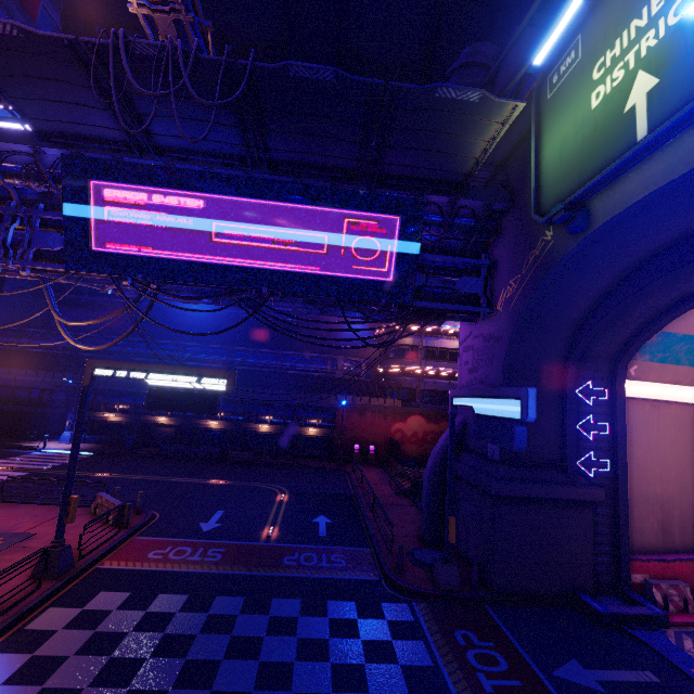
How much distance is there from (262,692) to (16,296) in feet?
148

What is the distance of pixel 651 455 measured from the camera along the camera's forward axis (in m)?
15.0

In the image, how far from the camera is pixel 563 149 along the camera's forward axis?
10555mm

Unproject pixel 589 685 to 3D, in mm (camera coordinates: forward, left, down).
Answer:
(8922, -6231, 8713)

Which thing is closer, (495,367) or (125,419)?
(495,367)

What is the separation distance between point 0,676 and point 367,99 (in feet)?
57.2

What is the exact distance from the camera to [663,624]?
459 inches

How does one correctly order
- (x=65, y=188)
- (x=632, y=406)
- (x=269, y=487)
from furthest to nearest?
(x=269, y=487), (x=632, y=406), (x=65, y=188)

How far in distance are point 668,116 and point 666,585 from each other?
15343 mm

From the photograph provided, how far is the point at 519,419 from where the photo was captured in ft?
29.7

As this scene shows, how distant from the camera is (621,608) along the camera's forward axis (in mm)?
11828

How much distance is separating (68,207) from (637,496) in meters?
25.8

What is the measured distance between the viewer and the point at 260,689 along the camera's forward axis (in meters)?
8.04

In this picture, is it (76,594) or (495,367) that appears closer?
(76,594)

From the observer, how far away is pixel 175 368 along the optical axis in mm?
12750

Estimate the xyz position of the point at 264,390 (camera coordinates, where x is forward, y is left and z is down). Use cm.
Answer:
(3600, 861, 456)

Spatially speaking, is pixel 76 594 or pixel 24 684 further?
pixel 76 594

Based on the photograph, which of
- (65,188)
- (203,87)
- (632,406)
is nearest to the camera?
(203,87)

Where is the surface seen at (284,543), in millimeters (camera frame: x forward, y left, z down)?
(15750, 2830, 8933)

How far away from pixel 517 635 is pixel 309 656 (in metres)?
6.45

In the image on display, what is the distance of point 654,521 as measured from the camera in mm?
14641

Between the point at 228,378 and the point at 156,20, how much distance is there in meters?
17.9

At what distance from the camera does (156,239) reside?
13828 mm
